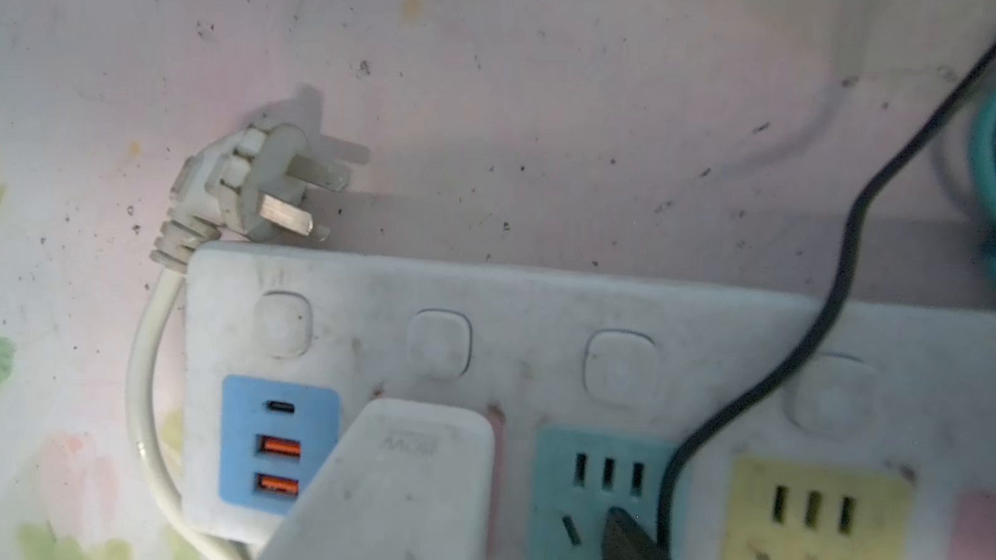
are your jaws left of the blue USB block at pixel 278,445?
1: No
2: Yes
1
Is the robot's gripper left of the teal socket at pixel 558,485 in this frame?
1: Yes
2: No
1
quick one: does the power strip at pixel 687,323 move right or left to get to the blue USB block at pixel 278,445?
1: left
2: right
1
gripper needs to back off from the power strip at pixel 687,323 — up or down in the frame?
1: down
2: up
1
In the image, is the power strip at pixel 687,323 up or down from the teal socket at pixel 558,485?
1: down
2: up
2
